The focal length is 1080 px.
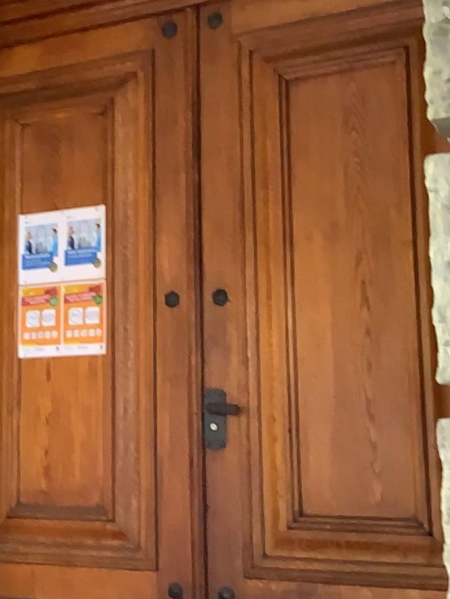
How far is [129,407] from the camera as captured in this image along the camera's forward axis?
4203 millimetres

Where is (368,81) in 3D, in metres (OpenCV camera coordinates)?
(0.52, -0.79, 3.96)

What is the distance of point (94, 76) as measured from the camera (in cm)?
443

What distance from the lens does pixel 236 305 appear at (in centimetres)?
407

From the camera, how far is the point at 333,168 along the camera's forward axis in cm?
398

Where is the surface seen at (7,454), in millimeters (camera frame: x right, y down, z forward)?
(-891, 633, 4390)

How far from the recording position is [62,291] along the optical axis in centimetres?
436

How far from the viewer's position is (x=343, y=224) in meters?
3.94

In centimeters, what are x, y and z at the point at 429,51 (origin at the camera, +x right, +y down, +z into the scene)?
(40, -49, 217)

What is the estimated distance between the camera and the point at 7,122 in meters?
4.57

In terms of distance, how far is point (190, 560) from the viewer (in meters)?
4.05

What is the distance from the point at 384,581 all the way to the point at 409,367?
73 cm

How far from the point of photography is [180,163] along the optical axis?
4.24 meters
